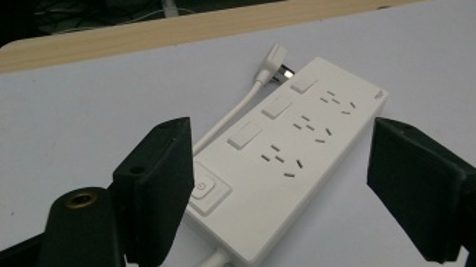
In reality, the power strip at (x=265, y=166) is 0.09 metres wide.
